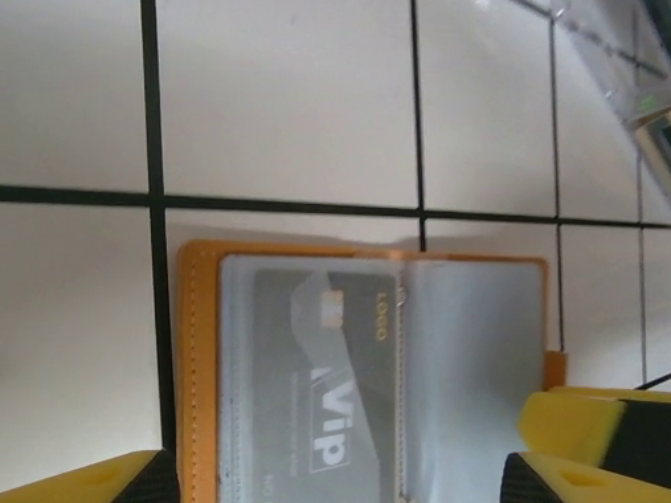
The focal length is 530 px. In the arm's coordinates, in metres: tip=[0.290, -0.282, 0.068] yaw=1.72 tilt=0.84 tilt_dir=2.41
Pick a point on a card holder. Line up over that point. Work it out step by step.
Card holder: at (356, 381)
Spot straight below the gripper: (210, 426)
Error right in the picture: about 0.047 m
Error up in the picture: about 0.007 m
Picture right, in the arm's axes = (cos(yaw), sin(yaw)) = (cos(1.72), sin(1.72)) = (-0.149, 0.989)
Picture up, in the arm's axes = (-sin(yaw), cos(yaw)) = (-0.989, -0.149)
Move = error right * picture right + error up * picture up = 0.047 * (-0.149, 0.989) + 0.007 * (-0.989, -0.149) = (-0.014, 0.045) m
Goal = tip + move = (0.290, -0.282) + (-0.014, 0.045) = (0.276, -0.237) m
Distance to move = sqrt((-0.014)^2 + 0.045^2) = 0.047 m
Lined up to begin with (within 0.02 m)? 0.047 >= 0.02, so no
